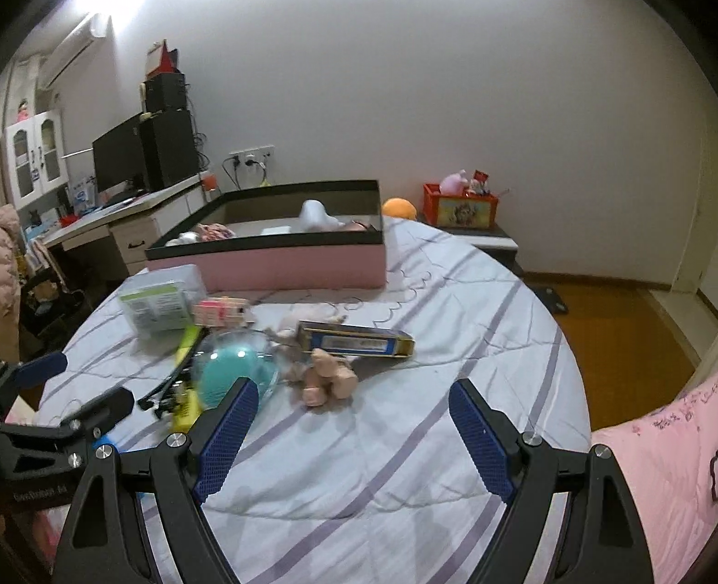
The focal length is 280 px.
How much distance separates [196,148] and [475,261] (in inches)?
58.91

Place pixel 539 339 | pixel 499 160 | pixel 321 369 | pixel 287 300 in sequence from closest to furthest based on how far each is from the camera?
pixel 321 369, pixel 539 339, pixel 287 300, pixel 499 160

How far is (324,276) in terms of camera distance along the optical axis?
0.264 meters

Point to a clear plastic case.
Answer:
[162,298]

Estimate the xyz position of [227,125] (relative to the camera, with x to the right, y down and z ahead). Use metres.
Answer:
(-0.643, -0.842, 1.124)

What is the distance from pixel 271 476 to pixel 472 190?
4.469 feet

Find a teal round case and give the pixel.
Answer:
[233,370]

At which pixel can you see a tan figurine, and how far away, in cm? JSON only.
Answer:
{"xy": [328, 379], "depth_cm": 16.5}

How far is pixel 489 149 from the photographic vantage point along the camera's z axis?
116.3 centimetres

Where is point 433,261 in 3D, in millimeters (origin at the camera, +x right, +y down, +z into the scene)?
(82, -34, 305)

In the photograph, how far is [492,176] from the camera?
1239 mm

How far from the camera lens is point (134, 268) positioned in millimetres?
974

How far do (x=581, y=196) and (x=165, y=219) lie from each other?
213.4cm

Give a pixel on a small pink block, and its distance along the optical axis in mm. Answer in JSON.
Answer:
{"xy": [221, 310], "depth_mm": 204}

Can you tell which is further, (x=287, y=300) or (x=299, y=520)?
(x=287, y=300)

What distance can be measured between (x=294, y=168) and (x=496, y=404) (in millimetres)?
1361

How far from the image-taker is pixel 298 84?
3.372 ft

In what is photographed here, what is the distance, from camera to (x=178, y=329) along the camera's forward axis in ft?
0.733

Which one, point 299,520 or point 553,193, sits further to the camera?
point 553,193

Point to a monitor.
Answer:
(118, 160)

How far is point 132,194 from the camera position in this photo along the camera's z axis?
104.2cm

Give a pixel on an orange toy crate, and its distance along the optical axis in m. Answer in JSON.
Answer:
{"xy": [460, 209], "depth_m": 1.144}

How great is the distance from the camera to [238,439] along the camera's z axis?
0.278 ft
